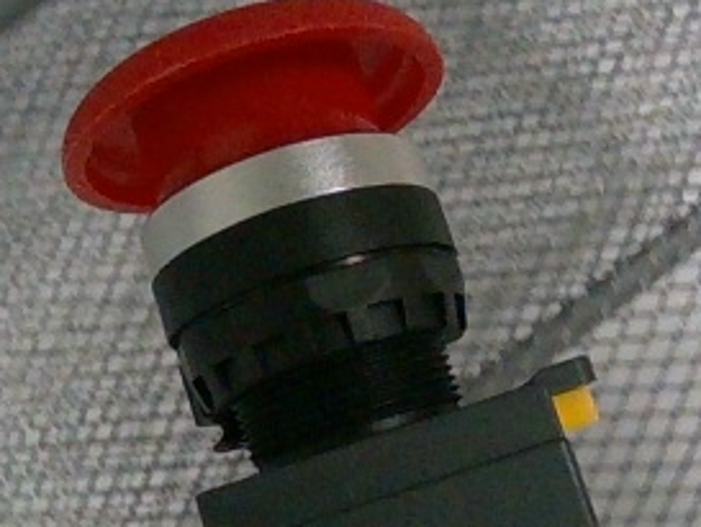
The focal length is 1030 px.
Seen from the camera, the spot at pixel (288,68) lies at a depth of 3.5 inches.
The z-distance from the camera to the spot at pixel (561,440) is 3.2 inches.
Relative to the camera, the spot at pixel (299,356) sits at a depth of 3.2 inches.
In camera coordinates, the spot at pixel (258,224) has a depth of 3.2 inches.
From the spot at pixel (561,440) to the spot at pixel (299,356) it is 0.9 inches.
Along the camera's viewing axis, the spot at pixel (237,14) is 3.4 inches out.
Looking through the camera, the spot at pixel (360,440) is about 3.2 inches away.
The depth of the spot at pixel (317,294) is 3.2 inches.
